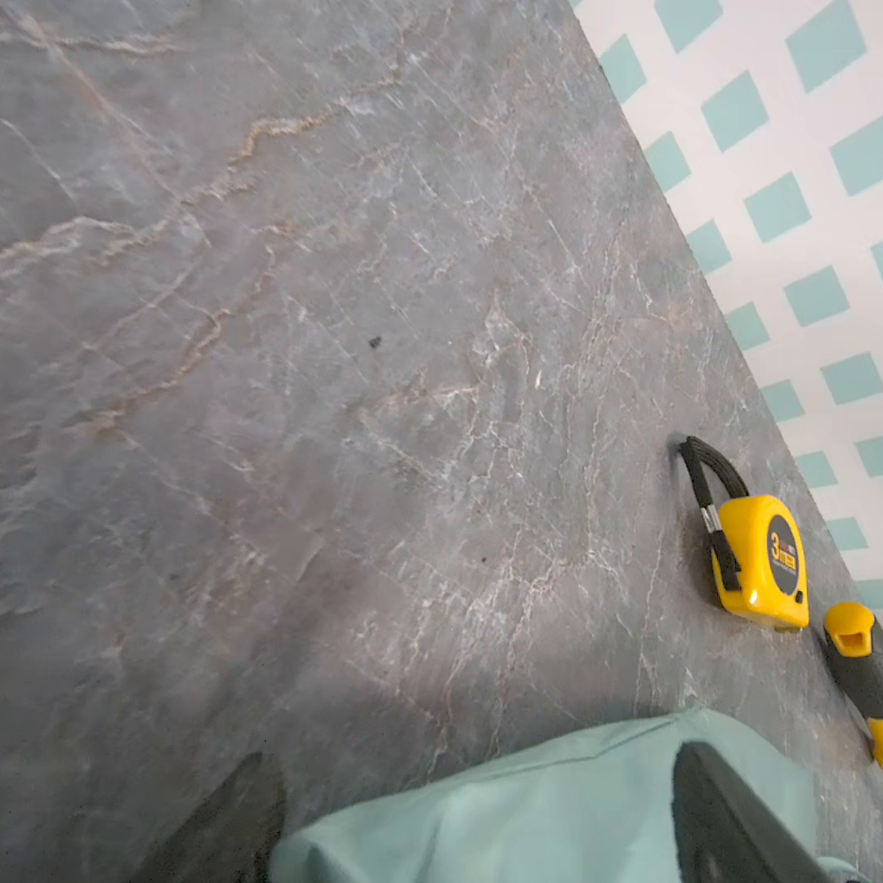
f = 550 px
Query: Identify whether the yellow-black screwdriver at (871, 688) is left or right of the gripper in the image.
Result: Right.
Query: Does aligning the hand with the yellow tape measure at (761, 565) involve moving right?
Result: Yes.
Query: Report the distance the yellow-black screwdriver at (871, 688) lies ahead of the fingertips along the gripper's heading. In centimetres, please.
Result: 16.6 centimetres.
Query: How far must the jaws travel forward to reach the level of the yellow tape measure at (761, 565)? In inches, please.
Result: 5.4 inches.
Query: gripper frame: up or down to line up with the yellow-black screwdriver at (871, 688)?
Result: Down.
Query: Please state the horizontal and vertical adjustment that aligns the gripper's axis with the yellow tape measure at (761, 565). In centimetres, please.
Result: 12.7 centimetres right and 5.4 centimetres down.
